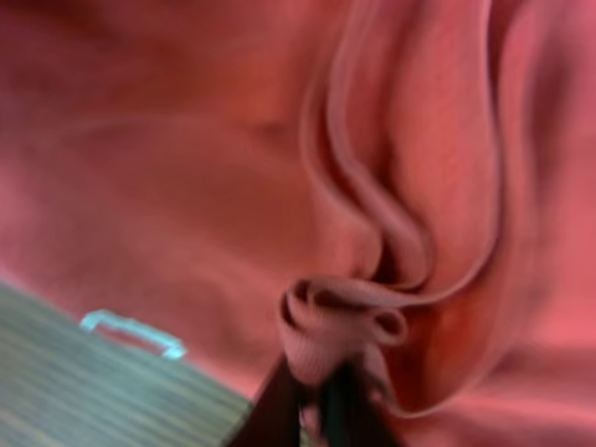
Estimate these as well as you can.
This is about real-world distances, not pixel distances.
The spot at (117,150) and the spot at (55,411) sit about 13.4cm from each other.
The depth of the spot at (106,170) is 12.4cm.
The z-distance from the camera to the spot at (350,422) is 6.1cm.
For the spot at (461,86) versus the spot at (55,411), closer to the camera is the spot at (461,86).
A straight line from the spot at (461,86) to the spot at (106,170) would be 10.2cm long.
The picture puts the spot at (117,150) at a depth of 12.1cm.
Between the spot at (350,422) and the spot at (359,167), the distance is 5.9cm.
